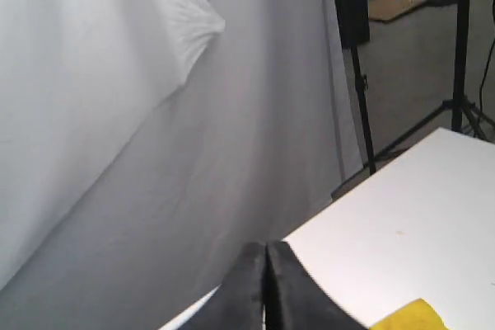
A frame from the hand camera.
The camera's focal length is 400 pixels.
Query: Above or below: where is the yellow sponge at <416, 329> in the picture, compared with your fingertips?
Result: Below
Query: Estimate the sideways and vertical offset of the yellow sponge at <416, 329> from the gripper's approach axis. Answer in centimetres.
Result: 18.2 cm to the right, 26.7 cm down
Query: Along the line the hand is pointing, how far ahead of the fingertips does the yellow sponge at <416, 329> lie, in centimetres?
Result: Roughly 29.4 cm
